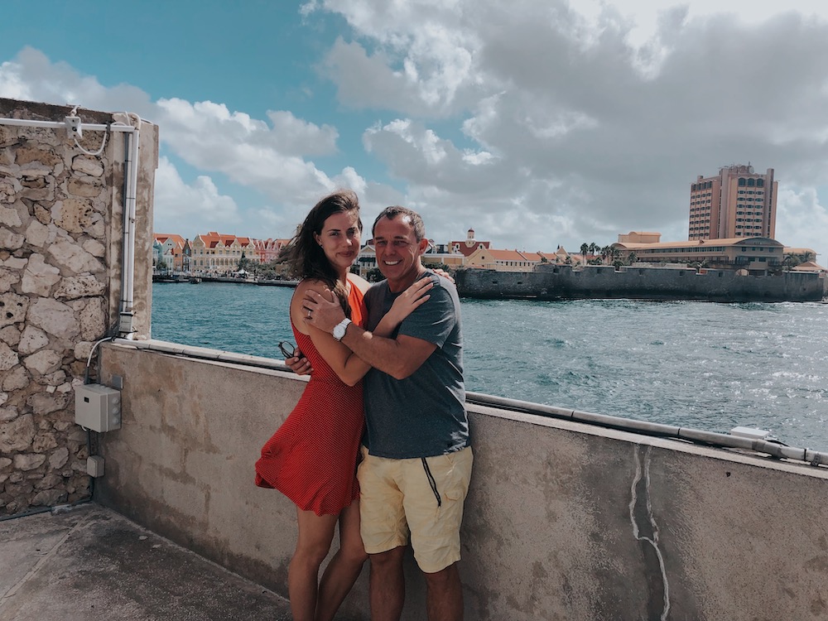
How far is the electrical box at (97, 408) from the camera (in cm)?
302.0
